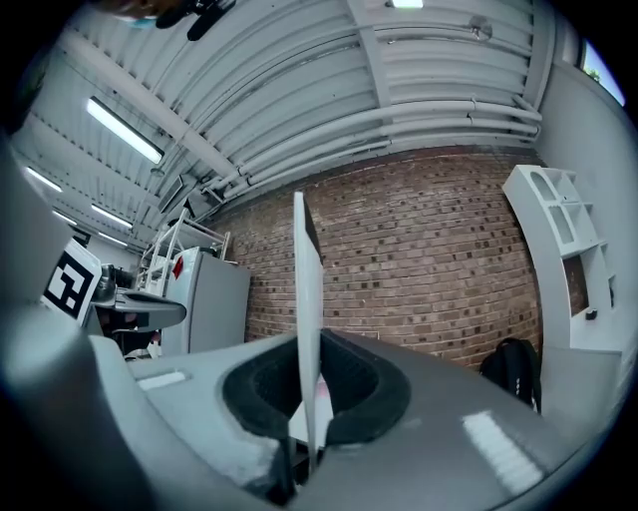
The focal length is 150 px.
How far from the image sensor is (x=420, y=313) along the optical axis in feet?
2.545

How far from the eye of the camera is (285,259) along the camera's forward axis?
1297mm

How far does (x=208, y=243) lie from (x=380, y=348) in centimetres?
202.1

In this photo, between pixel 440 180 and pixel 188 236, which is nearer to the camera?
pixel 440 180

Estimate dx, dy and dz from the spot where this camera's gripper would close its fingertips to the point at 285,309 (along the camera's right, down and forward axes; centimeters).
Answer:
(-25.3, 37.7, 103.9)

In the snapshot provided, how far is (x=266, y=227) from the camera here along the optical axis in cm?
153.7

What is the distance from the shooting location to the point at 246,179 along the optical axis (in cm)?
153.4

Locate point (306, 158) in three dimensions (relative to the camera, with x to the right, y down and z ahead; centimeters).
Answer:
(-11.2, -92.5, 128.3)

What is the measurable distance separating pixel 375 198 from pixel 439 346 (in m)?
1.136

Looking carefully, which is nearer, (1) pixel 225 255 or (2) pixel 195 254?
(2) pixel 195 254

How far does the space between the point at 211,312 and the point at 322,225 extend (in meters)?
1.093

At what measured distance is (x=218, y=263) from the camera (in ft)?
3.334

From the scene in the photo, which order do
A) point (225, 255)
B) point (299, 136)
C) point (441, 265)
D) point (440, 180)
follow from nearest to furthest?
point (441, 265)
point (440, 180)
point (299, 136)
point (225, 255)

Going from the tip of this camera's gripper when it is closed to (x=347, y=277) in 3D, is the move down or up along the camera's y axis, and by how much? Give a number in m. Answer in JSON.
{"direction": "down", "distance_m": 0.102}

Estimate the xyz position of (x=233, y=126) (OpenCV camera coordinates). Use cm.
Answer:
(-92.9, -142.3, 122.2)

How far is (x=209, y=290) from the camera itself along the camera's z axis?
918 mm

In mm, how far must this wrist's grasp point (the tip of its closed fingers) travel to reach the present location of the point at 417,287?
965

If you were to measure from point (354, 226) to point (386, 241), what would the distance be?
0.270m

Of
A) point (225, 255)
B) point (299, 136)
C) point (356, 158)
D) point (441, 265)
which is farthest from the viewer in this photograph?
point (225, 255)

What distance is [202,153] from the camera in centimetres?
132.7

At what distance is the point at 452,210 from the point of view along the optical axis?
857 millimetres

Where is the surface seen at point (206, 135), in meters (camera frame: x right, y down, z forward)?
(-1.315, -1.422, 1.247)

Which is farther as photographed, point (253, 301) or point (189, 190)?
point (189, 190)

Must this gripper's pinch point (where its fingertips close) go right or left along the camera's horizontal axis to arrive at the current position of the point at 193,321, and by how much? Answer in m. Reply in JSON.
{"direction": "left", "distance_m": 0.801}

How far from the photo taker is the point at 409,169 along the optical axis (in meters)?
1.091

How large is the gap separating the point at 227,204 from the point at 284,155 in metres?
1.340

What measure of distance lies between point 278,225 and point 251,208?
619mm
